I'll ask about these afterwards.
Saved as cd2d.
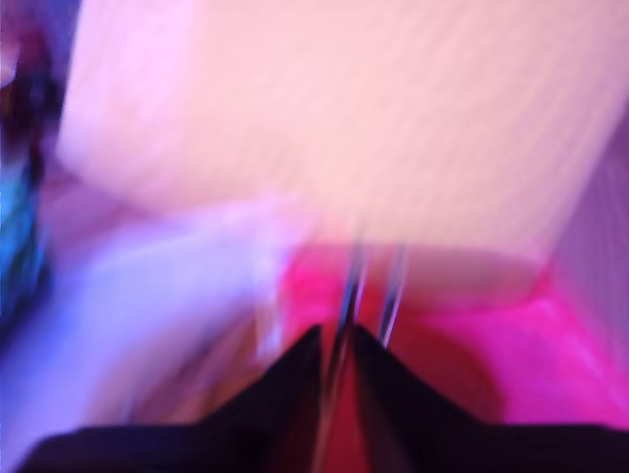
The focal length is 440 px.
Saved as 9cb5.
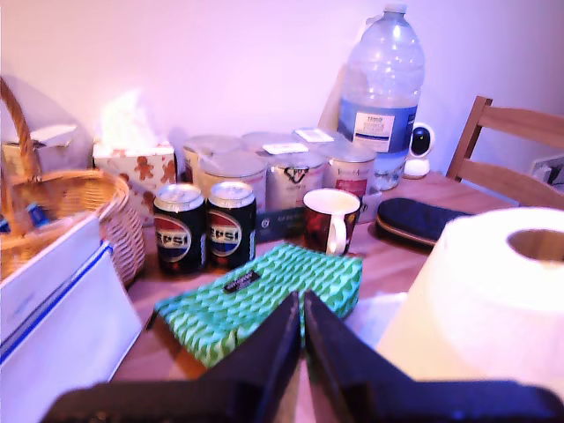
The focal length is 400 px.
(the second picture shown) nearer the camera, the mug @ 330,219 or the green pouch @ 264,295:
the green pouch
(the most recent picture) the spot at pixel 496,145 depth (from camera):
104.7cm
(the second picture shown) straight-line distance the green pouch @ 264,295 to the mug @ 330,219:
14.7cm
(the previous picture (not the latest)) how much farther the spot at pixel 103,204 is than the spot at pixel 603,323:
6.3cm
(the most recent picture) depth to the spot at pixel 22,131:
48.3cm
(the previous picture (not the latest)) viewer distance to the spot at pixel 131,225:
27.4cm
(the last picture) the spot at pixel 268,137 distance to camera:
70.8cm
